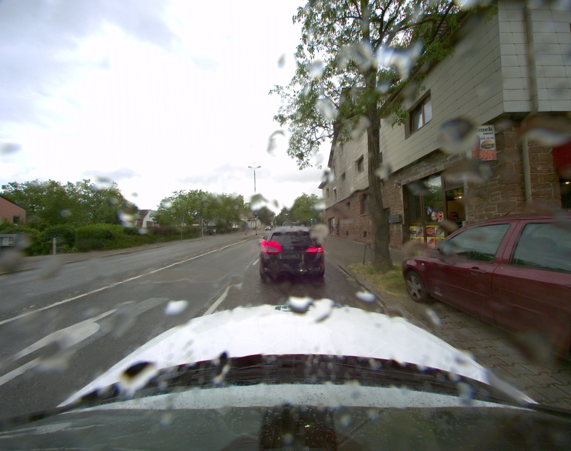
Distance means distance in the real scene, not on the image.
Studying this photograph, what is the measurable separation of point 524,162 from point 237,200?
57.7 meters

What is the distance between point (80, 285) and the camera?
18.6ft

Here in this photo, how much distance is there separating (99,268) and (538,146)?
14850 mm

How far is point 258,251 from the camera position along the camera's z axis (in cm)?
561

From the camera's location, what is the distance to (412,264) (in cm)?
384

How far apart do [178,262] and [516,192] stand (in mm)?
11182

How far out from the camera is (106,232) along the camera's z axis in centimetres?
1717

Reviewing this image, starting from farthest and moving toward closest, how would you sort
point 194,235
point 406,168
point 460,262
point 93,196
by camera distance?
1. point 93,196
2. point 194,235
3. point 406,168
4. point 460,262

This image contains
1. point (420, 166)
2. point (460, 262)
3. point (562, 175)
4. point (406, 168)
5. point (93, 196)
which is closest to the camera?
point (460, 262)

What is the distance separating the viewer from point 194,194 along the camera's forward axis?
5624 cm

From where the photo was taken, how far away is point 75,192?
47369 millimetres

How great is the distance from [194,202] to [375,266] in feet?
186

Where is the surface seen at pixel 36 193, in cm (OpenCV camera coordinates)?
(-6053, -721, 5104)

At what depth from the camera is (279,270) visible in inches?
216

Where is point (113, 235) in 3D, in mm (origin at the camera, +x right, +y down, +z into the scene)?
(-14638, 904, 17780)

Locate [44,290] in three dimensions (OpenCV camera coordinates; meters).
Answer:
(-6.29, 1.68, 5.48)

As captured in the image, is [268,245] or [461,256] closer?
[461,256]

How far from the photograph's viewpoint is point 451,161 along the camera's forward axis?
22.6 feet

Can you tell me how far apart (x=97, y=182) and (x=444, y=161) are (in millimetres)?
67636

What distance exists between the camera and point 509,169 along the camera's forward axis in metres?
5.27

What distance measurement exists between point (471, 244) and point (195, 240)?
29.2 metres

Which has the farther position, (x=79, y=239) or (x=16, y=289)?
(x=79, y=239)
